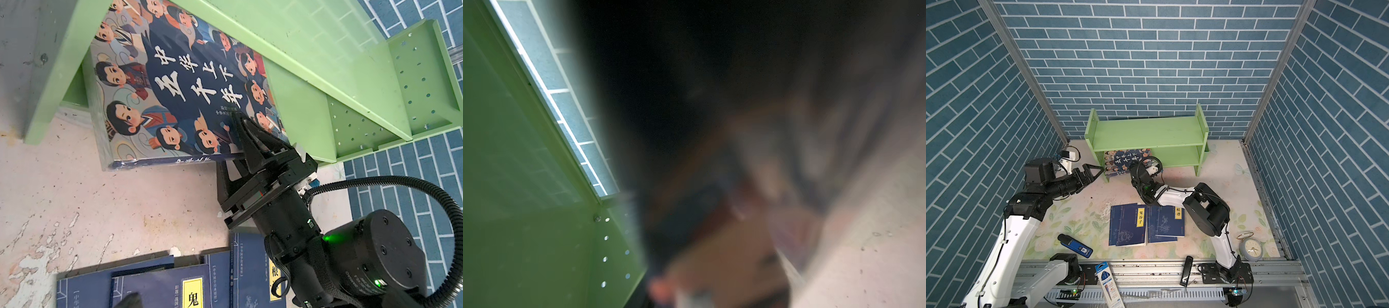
Input: how should u move the fingers to reach the cartoon book at (176,79) (side, height, depth)
In cm, please.
Output: left by 8.3 centimetres, up by 3.5 centimetres, forward by 20.1 centimetres
